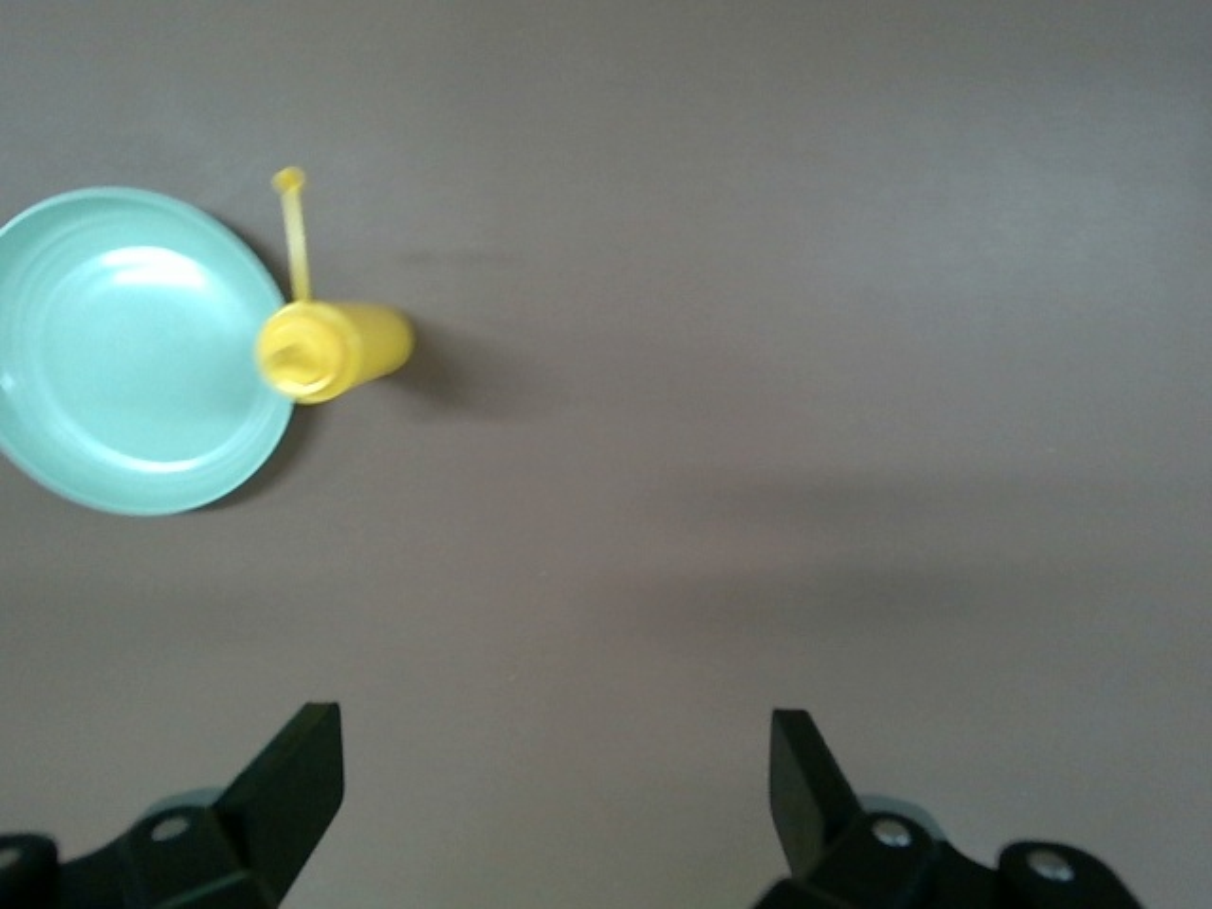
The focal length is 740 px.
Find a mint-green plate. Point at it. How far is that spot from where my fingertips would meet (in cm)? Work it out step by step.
Where the fingertips would meet: at (562, 724), depth ≈ 16.4 cm
Mint-green plate: at (137, 406), depth ≈ 47.2 cm
Ahead = object depth − fingertip depth = 47.2 − 16.4 = 30.8 cm
Right of the fingertips ≈ -29.7 cm
Down from the fingertips ≈ -9.3 cm
Total distance = √(ahead² + right² + down²) = √(30.8² + (-29.7)² + (-9.3)²) = 43.8 cm
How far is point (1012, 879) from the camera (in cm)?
9.4
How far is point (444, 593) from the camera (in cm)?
51.8
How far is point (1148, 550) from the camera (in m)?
0.55
